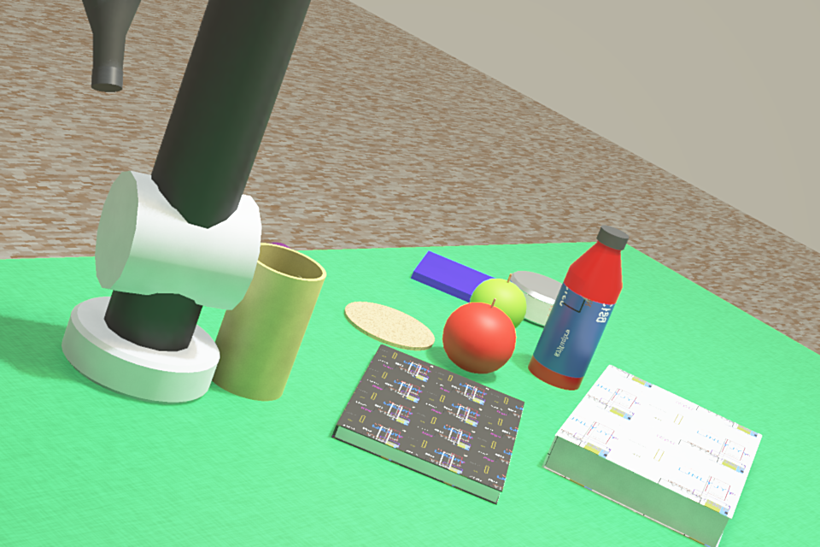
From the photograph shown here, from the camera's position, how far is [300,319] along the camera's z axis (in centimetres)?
135.3

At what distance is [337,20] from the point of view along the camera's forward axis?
699.8 cm

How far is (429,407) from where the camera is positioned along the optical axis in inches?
57.15

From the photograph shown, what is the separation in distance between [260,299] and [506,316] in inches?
13.23

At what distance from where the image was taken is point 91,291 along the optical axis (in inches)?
57.30

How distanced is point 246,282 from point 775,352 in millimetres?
959

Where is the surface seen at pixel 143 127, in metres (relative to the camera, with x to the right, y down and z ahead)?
(-0.739, -0.403, 4.533)

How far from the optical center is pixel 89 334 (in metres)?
1.29

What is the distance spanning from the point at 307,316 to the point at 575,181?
4.50 m

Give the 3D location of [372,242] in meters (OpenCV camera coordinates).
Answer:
(-0.098, -0.082, 4.319)

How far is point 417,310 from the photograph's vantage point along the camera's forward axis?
1716 millimetres

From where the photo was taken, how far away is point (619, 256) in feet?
5.34

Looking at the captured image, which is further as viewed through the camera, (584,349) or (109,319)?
(584,349)

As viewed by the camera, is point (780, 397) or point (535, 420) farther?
point (780, 397)

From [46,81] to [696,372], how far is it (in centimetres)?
313.3

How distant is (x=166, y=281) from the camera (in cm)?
127.0

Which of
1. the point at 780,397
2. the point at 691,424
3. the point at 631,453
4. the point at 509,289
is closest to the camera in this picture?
the point at 631,453
